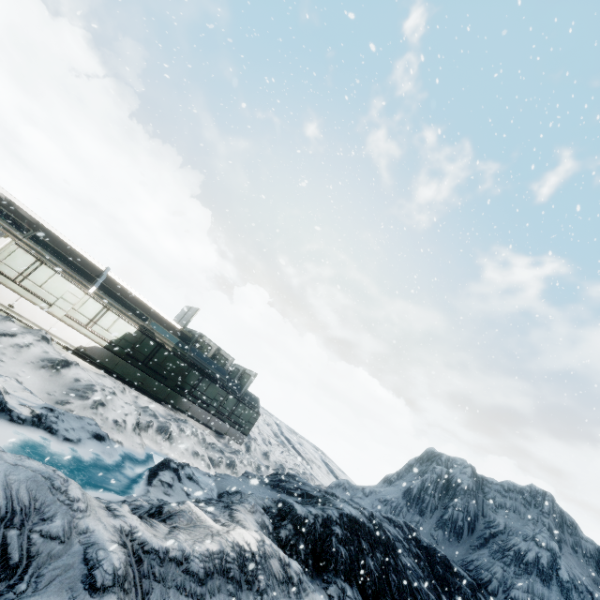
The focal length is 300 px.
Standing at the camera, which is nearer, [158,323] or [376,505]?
[158,323]

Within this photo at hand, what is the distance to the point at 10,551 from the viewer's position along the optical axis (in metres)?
2.85

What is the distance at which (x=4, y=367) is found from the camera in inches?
402

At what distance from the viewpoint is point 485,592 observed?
19.0 meters

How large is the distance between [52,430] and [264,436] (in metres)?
28.3

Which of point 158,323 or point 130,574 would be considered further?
point 158,323

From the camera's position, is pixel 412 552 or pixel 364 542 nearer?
pixel 364 542

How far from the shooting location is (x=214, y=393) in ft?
67.9

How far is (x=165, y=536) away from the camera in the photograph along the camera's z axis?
4.54 meters

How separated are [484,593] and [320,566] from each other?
17.6m

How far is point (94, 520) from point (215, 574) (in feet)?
6.64

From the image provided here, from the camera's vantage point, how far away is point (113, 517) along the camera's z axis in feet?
13.5

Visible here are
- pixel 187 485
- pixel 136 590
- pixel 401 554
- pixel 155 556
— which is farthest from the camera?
pixel 401 554

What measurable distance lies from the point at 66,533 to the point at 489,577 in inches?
1070

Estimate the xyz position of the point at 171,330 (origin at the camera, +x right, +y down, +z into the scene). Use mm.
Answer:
(-8956, 2117, 20844)

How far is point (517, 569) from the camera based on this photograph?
19.7 meters

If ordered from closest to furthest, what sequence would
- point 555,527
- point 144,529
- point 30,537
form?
point 30,537 < point 144,529 < point 555,527

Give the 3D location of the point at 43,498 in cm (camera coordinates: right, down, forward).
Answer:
(-298, 231, 349)

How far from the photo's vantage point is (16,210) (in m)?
15.8

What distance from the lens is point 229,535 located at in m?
5.31

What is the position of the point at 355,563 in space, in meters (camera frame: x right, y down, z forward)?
(1.94, 9.17, 10.42)

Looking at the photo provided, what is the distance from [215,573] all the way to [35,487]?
9.22 ft

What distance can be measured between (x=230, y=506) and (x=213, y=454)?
8.99m
